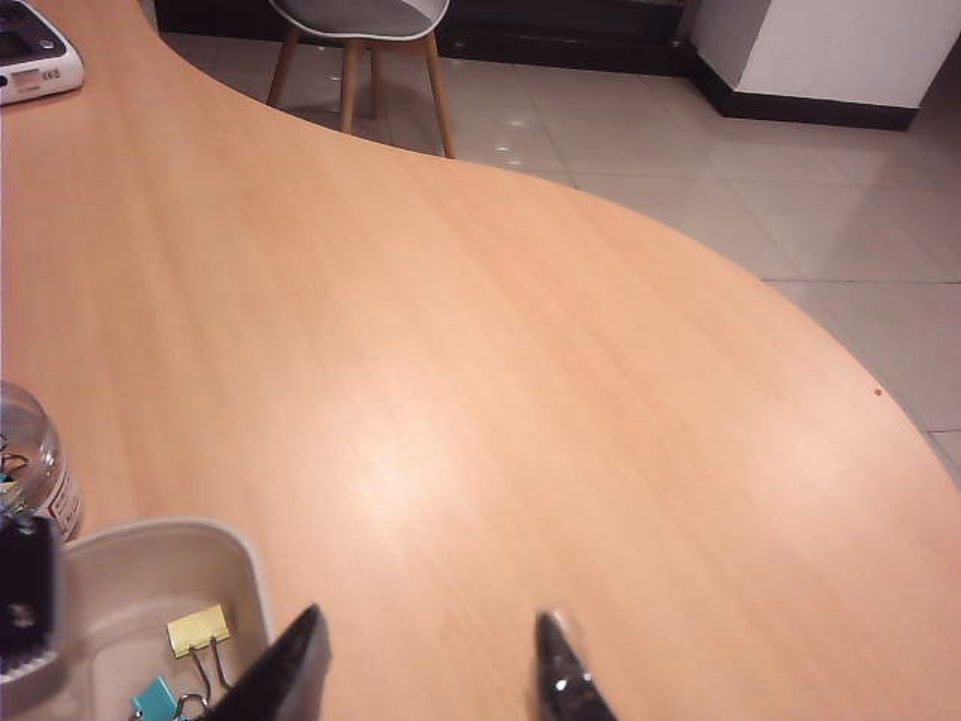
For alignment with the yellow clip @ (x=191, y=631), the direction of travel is left.
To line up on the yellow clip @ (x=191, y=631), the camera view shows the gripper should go down.
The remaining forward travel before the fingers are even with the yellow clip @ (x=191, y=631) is 14.9 centimeters.
